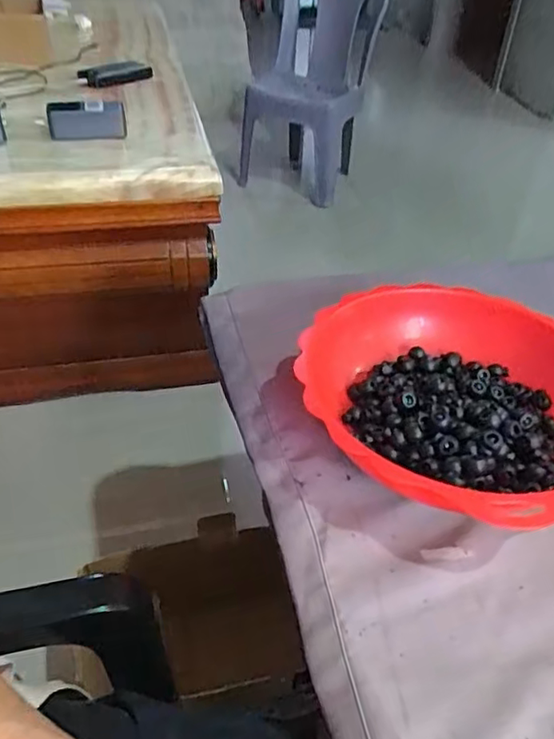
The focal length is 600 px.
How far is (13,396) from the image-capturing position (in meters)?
1.302

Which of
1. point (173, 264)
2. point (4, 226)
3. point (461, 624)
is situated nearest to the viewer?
point (461, 624)

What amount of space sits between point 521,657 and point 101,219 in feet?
3.115

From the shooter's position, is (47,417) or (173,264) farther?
(47,417)

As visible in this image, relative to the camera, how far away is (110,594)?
0.410 metres

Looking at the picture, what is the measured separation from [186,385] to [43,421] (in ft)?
1.052

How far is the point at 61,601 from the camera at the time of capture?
1.307ft

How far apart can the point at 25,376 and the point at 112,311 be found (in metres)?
0.250

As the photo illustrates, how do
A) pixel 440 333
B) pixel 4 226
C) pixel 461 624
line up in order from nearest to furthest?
pixel 461 624 → pixel 440 333 → pixel 4 226

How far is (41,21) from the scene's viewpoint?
151.5 cm

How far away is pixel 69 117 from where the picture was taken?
1133 millimetres

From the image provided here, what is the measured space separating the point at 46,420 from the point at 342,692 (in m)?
1.143

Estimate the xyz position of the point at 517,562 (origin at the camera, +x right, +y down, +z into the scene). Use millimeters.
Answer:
(166, 133, 407)

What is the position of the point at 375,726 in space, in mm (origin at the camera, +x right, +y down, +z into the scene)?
(53, 192, 318)

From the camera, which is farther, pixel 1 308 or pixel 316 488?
pixel 1 308

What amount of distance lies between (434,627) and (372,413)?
16.7cm

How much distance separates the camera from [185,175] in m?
1.054

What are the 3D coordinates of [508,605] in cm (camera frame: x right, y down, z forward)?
(15.0, 15.3, 38.1)

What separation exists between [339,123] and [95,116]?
119.8 cm

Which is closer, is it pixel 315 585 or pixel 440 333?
pixel 315 585

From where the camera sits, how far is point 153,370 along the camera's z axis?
134.2 cm

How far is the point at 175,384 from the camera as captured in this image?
1.372 metres

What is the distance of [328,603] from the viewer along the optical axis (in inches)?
14.94
